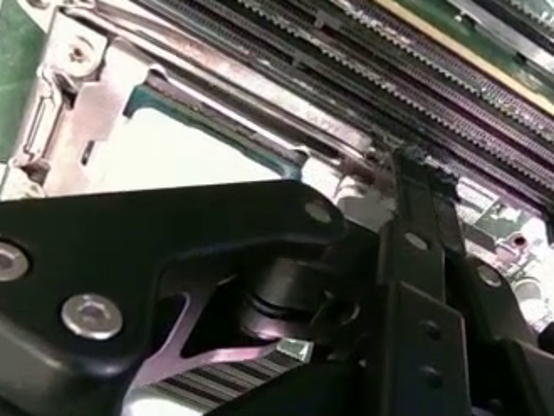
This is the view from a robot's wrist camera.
distance from camera to the spot at (308, 59)? A rough figure will do. Don't use digits.
Fourteen centimetres.
How far into the scene is the spot at (114, 255), counting from the camera? A rough figure will do. Don't use digits.
Eight centimetres.
Give me the range from the camera to the spot at (163, 192). A rough figure will do. Don't use digits.
Ten centimetres.
Need the closer of the spot at (62, 408) and the spot at (128, 198) to the camera.
The spot at (62, 408).
Give me the depth of the spot at (331, 106). A rough figure will do. Don't use digits.
Fifteen centimetres.
Tell me how far into the scene the spot at (61, 297) sits, measured from the camera. A rough figure will do. Don't use digits.
Eight centimetres.
